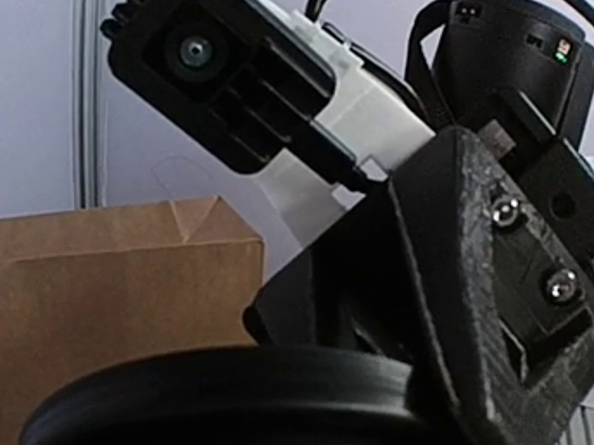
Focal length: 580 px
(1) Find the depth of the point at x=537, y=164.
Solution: 14.6 centimeters.
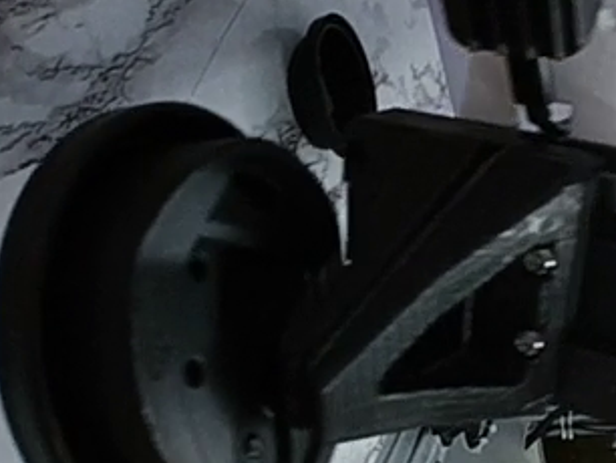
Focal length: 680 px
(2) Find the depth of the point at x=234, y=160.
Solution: 11.5 centimeters.
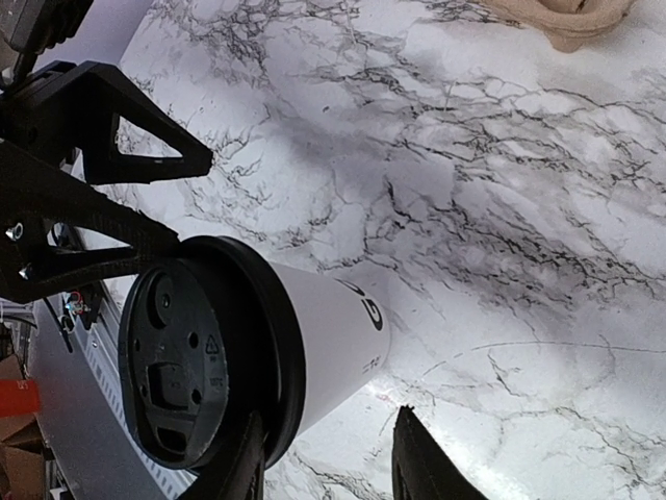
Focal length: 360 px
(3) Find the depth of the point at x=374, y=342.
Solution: 17.0 centimeters.
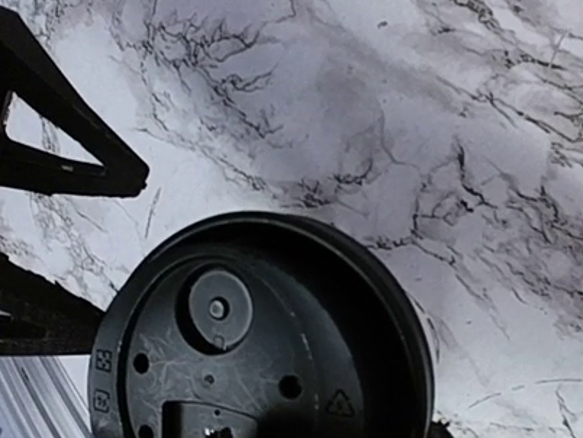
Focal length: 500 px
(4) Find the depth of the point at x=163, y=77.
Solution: 28.8 centimeters.
